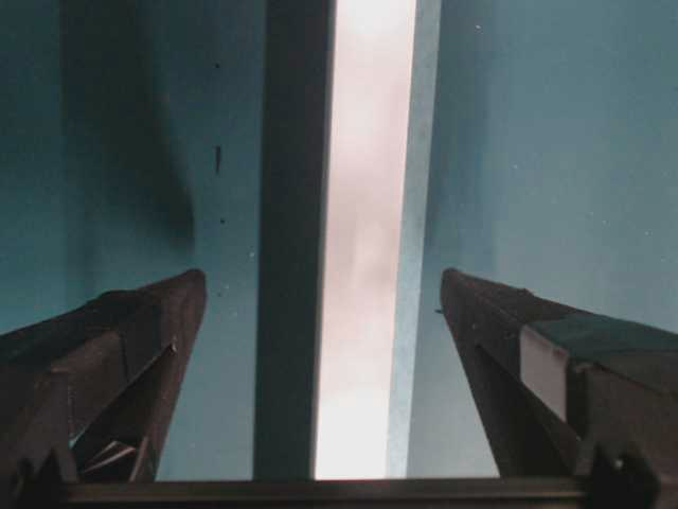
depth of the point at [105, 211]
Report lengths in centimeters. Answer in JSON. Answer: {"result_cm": 14.7}
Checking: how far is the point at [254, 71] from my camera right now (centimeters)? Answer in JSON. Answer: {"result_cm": 14.1}
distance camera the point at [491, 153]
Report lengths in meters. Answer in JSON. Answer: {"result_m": 0.154}
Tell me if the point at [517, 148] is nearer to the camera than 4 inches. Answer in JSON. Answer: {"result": false}
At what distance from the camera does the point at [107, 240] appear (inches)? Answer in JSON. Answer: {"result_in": 5.8}
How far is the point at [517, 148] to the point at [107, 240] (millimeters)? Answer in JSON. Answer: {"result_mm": 94}
